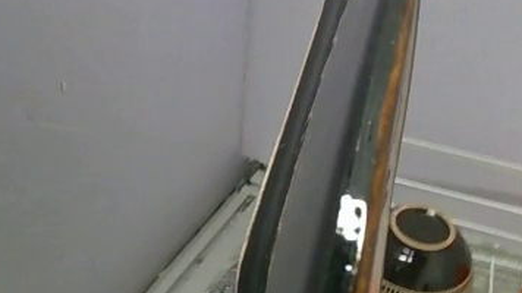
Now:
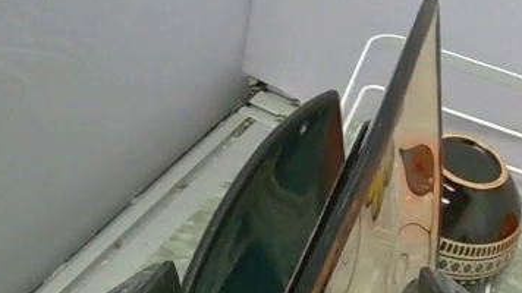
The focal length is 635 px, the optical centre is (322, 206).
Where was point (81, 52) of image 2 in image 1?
[113, 173]
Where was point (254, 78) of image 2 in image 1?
[252, 158]
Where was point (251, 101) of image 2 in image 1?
[251, 179]
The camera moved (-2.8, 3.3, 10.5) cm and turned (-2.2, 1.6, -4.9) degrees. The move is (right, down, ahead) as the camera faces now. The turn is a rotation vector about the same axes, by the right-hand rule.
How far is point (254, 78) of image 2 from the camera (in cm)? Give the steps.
In image 1: (252, 158)
Lens distortion: small
Without the rotation = (252, 158) rotated by (2.2, -1.6, 4.9) degrees = (239, 127)
Disparity in y = 127 - 78 = 49 px
Pixels from centre = 127 - 206 = -79 px
Depth = (focal length × move down - pixels from centre × move ahead) / disparity = (635 × 3.3 - (-79) × 10.5) / 49 = (2095.5 - (-829.5)) / 49 = 2925 / 49 = 59.7 cm
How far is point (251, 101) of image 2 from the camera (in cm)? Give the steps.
In image 1: (251, 179)
Lens distortion: small
Without the rotation = (251, 179) rotated by (2.2, -1.6, 4.9) degrees = (236, 148)
Disparity in y = 148 - 101 = 47 px
Pixels from centre = 148 - 206 = -58 px
Depth = (focal length × move down - pixels from centre × move ahead) / disparity = (635 × 3.3 - (-58) × 10.5) / 47 = (2095.5 - (-609)) / 47 = 2704.5 / 47 = 57.5 cm
